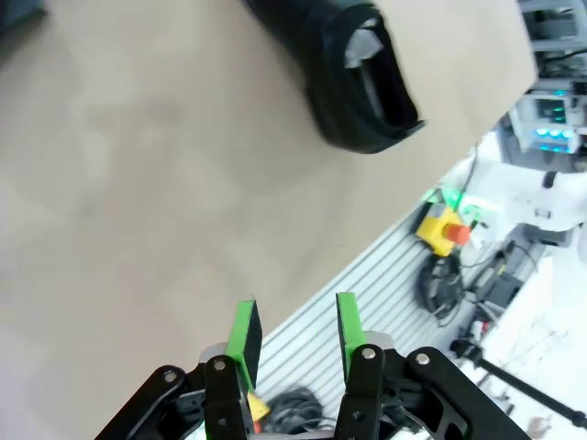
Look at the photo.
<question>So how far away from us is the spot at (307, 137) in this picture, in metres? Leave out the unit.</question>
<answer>0.321</answer>
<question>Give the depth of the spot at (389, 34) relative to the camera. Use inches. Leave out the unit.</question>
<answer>9.5</answer>
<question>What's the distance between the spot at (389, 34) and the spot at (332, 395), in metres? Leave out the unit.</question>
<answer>0.653</answer>
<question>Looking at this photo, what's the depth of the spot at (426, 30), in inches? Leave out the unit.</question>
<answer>14.2</answer>
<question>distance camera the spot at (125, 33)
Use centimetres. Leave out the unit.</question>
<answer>22.0</answer>
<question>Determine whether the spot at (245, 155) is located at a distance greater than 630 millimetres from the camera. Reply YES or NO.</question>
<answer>NO</answer>
